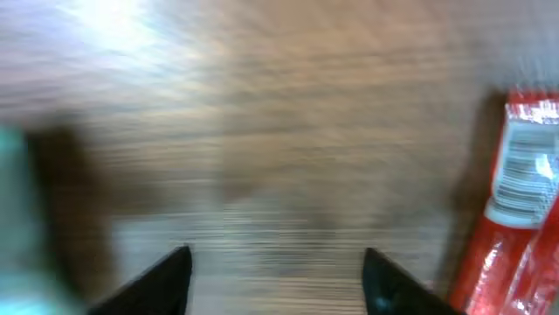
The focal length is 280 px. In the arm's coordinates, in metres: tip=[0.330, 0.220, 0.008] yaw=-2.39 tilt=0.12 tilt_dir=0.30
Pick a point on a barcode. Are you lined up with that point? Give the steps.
Barcode: pixel (527, 182)
Going straight down, the gripper lands at: (281, 231)
Offset right in the picture ~ 0.073 m
Offset up in the picture ~ 0.031 m
Picture right, in the arm's axes = (cos(yaw), sin(yaw)) = (cos(-2.39), sin(-2.39)) = (-0.731, -0.683)
Picture up, in the arm's axes = (-sin(yaw), cos(yaw)) = (0.683, -0.731)
Move = offset right * picture right + offset up * picture up = 0.073 * (-0.731, -0.683) + 0.031 * (0.683, -0.731) = (-0.032, -0.073) m
Goal = tip + move = (0.330, 0.220) + (-0.032, -0.073) = (0.298, 0.147) m
Distance to move = sqrt((-0.032)**2 + (-0.073)**2) = 0.080 m
Lined up (within 0.02 m)? 0.080 >= 0.02, so no
